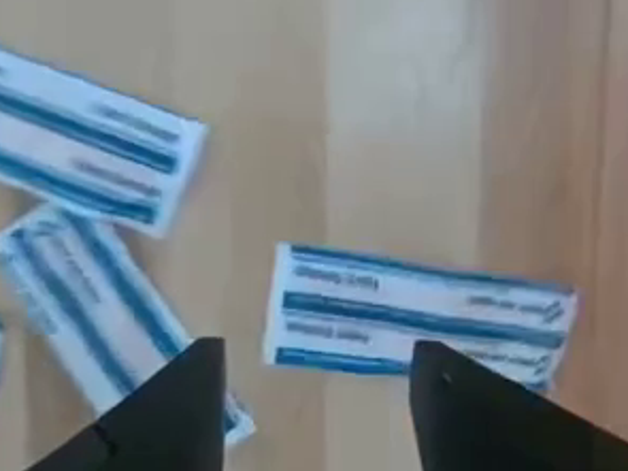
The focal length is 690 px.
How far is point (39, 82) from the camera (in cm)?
18.5
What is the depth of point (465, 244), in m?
0.194
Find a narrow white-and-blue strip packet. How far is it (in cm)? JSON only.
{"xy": [98, 310], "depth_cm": 19.2}
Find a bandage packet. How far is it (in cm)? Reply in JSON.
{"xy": [28, 126], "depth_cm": 18.6}
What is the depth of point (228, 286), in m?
0.193
